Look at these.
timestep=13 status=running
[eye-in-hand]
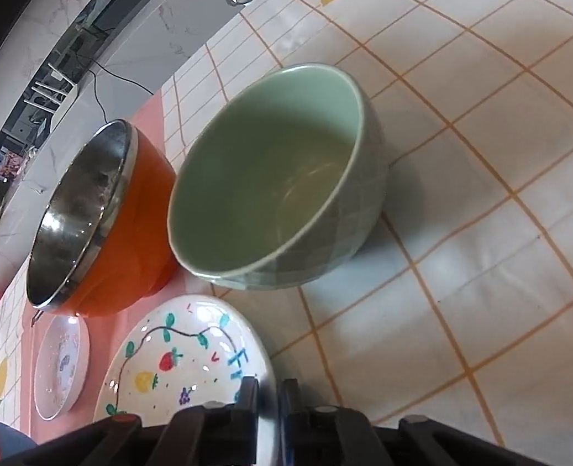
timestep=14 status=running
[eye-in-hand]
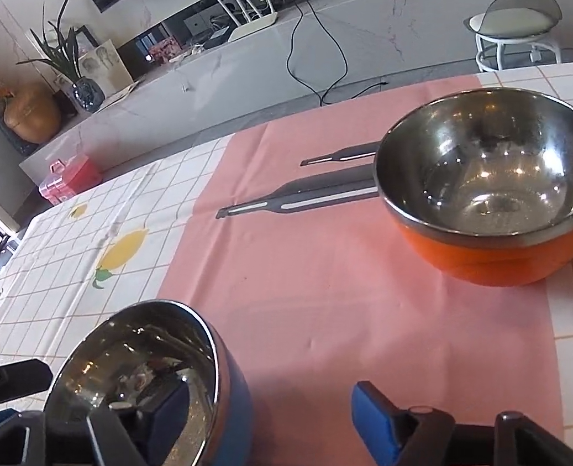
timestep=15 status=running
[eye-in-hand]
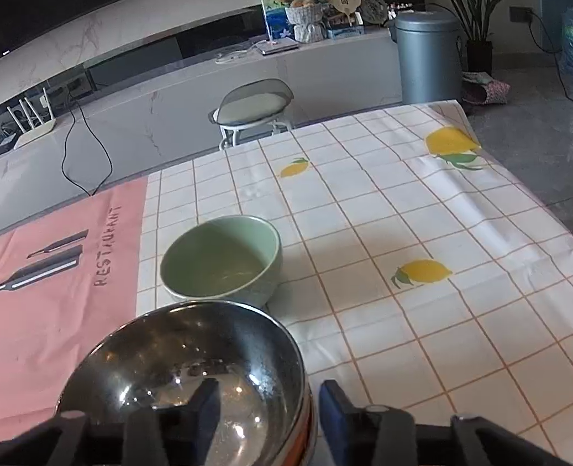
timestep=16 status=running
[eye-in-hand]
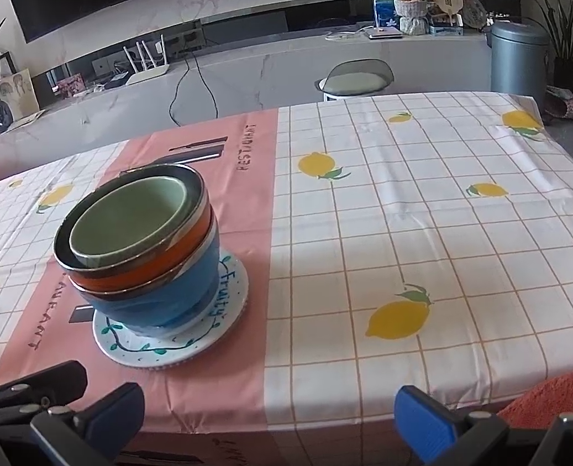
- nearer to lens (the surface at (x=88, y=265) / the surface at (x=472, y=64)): The surface at (x=88, y=265)
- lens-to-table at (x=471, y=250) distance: 36 centimeters
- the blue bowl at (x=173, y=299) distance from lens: 29 centimeters
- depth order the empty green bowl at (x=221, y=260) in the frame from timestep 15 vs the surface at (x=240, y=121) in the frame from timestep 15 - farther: The surface at (x=240, y=121) in the frame from timestep 15
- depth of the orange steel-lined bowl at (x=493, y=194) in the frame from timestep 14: 21 centimeters
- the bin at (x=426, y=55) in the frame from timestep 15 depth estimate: 133 centimeters
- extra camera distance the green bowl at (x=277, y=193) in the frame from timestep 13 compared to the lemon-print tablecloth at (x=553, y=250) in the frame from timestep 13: 8 centimeters
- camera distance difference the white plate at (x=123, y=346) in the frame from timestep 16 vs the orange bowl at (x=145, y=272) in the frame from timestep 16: 6 centimeters
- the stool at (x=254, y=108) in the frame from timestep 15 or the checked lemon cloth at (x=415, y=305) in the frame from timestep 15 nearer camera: The checked lemon cloth
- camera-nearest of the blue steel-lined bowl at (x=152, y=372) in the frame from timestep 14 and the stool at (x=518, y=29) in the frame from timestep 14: The blue steel-lined bowl
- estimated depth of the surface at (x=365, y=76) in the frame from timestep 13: 22 centimeters
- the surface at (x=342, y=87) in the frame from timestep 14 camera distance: 143 centimeters
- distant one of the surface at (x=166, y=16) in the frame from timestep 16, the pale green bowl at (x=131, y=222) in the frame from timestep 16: The surface at (x=166, y=16) in the frame from timestep 16
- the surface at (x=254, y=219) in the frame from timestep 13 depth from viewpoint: 19 centimeters
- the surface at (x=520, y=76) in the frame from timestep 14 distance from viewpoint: 34 centimeters
